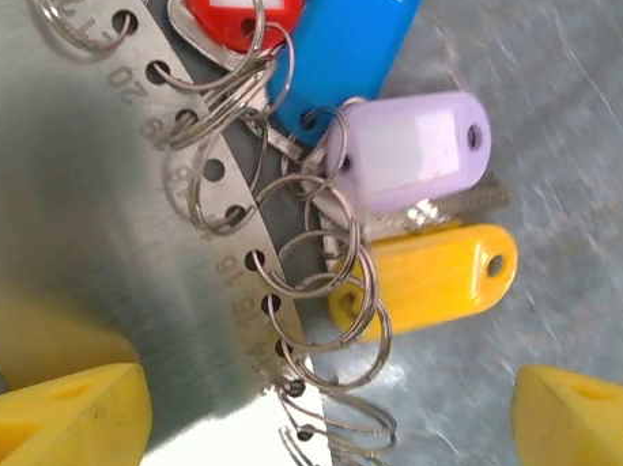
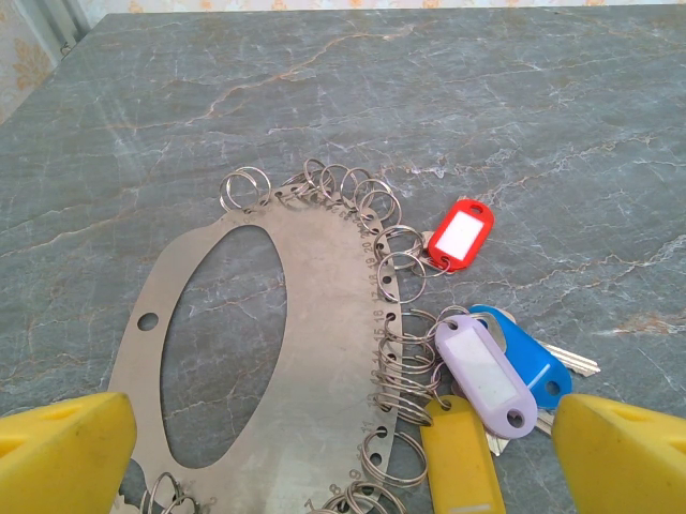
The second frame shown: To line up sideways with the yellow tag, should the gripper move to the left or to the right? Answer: right
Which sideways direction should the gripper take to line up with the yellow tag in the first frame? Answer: right
